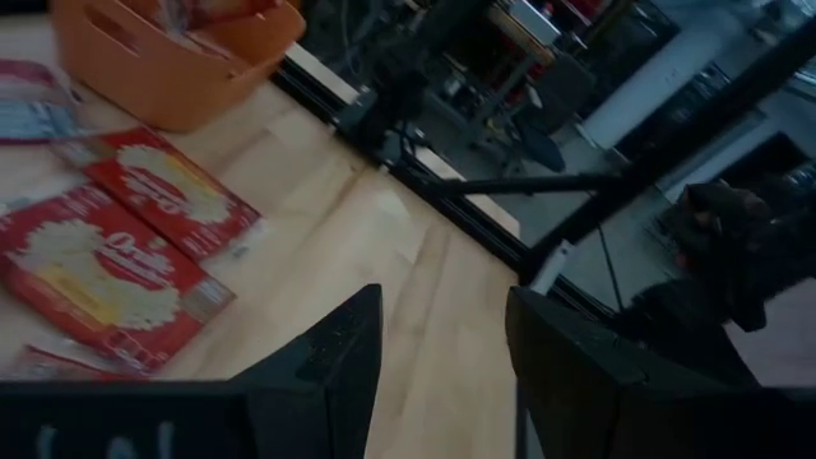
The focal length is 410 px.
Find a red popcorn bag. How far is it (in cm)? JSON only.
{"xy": [94, 269], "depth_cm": 31.7}
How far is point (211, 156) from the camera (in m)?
0.481
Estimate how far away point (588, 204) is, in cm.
67.5
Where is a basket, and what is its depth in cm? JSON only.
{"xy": [174, 83], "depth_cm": 41.0}
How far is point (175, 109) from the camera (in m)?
0.437
